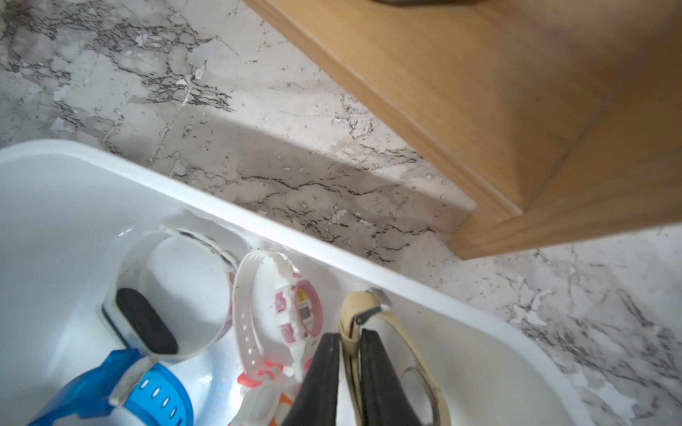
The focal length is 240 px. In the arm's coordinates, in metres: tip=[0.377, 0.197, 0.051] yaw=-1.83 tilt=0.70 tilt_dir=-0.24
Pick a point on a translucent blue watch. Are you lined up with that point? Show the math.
Translucent blue watch: pixel (131, 382)
Spot straight below the gripper: (343, 347)
Error right in the image ≈ -0.089 m
Error up in the image ≈ -0.016 m
Image right, in the arm's axes = (cos(yaw), sin(yaw)) = (cos(-1.83), sin(-1.83)) = (-0.256, -0.967)
Image up, in the arm's axes = (-sin(yaw), cos(yaw)) = (0.967, -0.256)
Move = error right × image right + error up × image up = -0.089 × (-0.256, -0.967) + (-0.016) × (0.967, -0.256) = (0.007, 0.090) m
Target = tip + move = (0.377, 0.197) + (0.007, 0.090) = (0.384, 0.287) m
Distance to move = √(0.007² + 0.090²) = 0.090 m
Lined up (within 0.02 m)? 0.090 ≥ 0.02, so no
